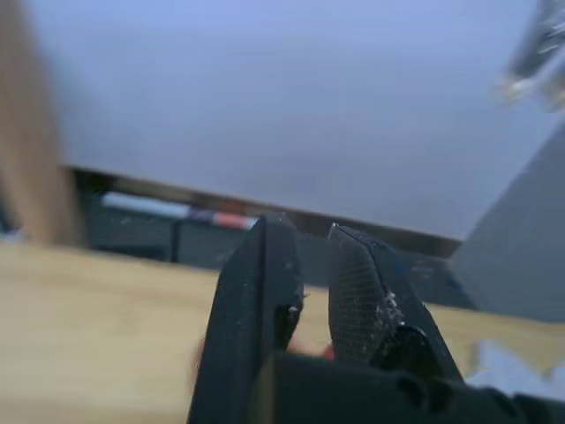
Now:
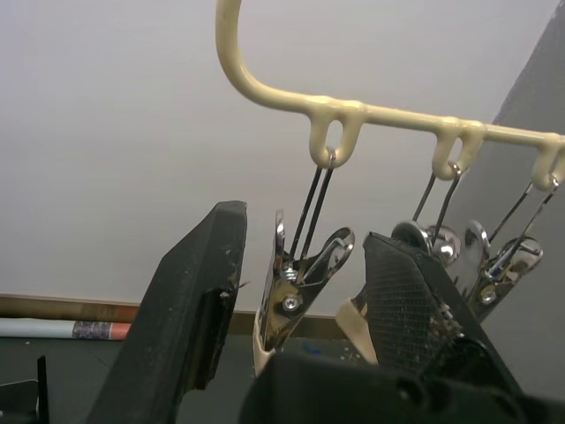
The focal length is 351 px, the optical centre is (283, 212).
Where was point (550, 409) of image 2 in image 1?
on the gripper
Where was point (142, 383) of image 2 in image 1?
on the gripper
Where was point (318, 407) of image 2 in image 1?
on the gripper
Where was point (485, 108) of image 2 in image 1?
out of view
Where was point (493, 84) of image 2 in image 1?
out of view
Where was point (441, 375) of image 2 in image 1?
on the gripper
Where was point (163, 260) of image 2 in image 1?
on the gripper
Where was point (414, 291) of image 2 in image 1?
on the gripper
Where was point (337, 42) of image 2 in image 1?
out of view
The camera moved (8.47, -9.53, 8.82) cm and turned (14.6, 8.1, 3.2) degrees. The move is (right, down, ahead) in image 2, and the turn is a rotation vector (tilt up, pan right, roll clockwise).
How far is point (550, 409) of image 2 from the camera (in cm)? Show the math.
Match in image 1: it moves with the camera, so can't triangulate
Depth ≈ 4.9 cm
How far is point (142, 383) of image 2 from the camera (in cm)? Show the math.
Match in image 1: it moves with the camera, so can't triangulate
Depth ≈ 4.6 cm
